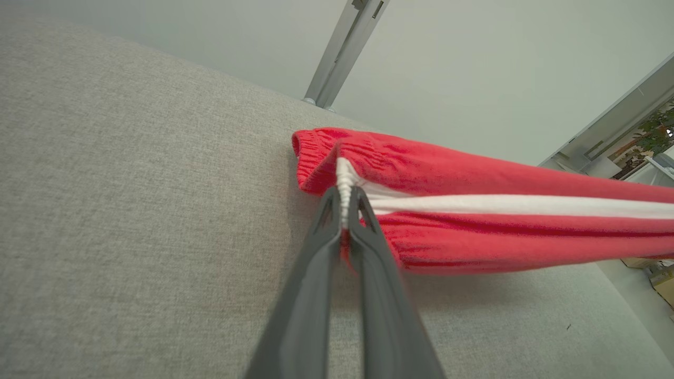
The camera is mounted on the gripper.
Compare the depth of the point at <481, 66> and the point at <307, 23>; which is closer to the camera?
the point at <307, 23>
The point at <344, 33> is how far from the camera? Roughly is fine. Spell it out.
five hundred forty-seven millimetres
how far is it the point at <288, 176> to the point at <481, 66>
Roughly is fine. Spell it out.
six hundred seventy-three millimetres
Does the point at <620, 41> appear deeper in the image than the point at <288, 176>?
yes
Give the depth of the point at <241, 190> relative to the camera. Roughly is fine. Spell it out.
one hundred eighty-two millimetres
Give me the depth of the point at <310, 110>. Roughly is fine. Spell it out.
three hundred twenty-five millimetres
